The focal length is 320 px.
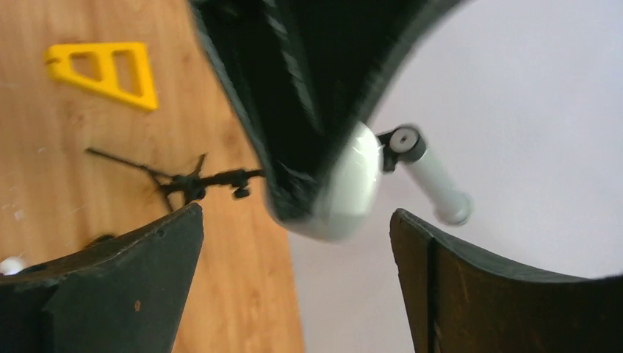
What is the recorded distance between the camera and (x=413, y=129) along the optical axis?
287 mm

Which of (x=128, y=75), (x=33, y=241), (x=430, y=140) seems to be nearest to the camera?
(x=33, y=241)

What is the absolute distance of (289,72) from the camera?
0.096m

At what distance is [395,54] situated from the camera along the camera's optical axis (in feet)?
0.282

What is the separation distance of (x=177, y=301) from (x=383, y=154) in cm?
22.3

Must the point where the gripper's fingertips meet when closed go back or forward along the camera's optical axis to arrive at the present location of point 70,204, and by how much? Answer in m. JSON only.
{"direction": "forward", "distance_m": 0.201}

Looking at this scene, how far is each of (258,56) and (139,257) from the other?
7.0cm

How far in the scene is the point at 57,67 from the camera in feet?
1.134

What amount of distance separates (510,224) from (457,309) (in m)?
0.574

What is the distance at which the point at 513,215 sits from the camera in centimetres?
55.2

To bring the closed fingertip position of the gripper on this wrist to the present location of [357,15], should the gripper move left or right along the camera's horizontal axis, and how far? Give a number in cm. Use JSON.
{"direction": "right", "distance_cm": 1.9}

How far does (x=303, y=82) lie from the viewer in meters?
0.097

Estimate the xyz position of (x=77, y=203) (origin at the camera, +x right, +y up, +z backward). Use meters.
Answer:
(-0.264, -0.033, -0.357)

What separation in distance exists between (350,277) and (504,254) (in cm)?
29.9

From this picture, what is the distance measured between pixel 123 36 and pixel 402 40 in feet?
1.579

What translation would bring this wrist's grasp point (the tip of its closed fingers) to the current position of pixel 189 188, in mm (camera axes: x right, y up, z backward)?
(-151, 0, -266)

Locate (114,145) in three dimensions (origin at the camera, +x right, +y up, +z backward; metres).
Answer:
(-0.251, 0.037, -0.405)

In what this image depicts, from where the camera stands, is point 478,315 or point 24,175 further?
point 24,175

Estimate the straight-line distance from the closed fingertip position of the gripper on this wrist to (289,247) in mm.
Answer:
617

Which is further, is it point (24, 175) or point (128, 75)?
point (128, 75)

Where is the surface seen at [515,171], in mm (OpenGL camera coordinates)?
(364, 5, -549)

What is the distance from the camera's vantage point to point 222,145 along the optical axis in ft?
1.940

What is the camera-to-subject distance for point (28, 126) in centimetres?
32.6

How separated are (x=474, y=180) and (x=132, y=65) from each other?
592 mm

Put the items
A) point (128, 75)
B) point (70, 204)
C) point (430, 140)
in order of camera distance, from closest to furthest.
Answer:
1. point (70, 204)
2. point (128, 75)
3. point (430, 140)

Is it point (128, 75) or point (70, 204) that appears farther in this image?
point (128, 75)

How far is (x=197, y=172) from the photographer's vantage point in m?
0.510
